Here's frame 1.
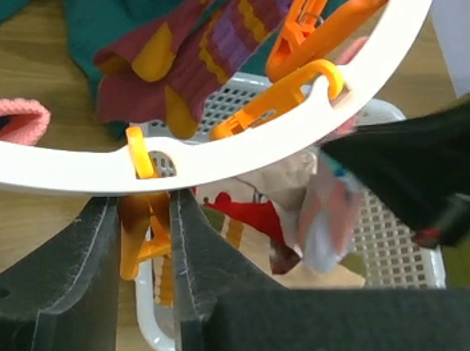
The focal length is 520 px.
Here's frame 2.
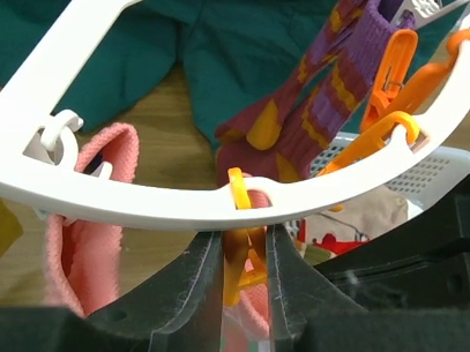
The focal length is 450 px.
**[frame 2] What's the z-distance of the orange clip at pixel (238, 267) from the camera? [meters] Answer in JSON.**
{"value_m": 0.144}

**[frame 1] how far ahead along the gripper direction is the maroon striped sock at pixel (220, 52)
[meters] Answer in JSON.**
{"value_m": 0.162}

